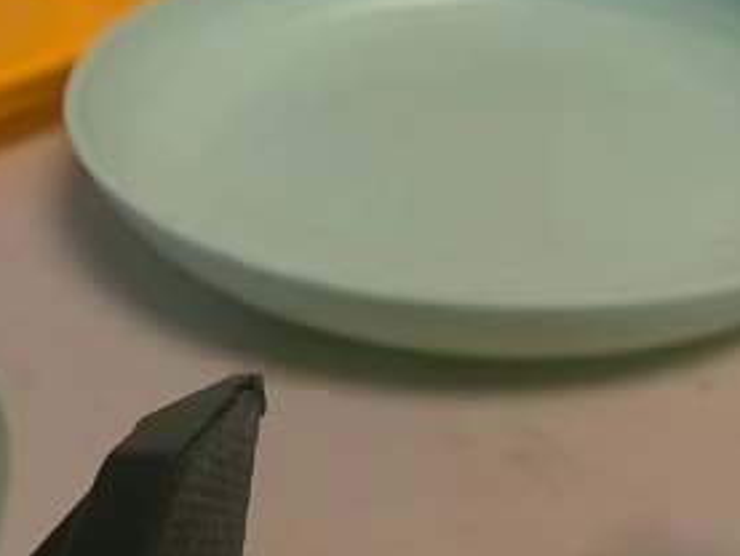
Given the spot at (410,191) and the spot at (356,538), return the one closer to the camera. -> The spot at (356,538).
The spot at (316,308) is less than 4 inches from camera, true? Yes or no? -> No.
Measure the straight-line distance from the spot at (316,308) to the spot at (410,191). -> Approx. 2.3 inches.
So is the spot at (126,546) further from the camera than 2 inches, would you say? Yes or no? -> Yes.
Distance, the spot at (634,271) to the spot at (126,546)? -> Approx. 5.5 inches.
